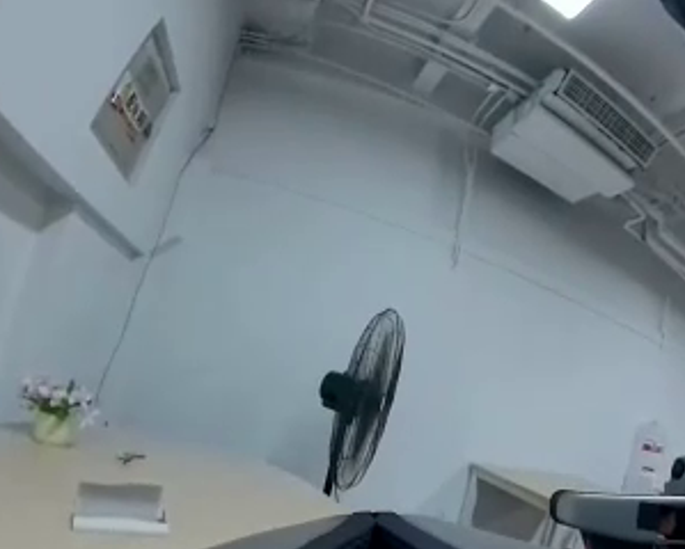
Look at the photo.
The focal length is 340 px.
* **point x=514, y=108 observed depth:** 87.8 in.
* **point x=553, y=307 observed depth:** 95.1 in.
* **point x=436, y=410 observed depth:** 79.4 in.
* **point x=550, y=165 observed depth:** 88.9 in.
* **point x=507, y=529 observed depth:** 72.9 in.
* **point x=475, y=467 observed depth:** 75.9 in.
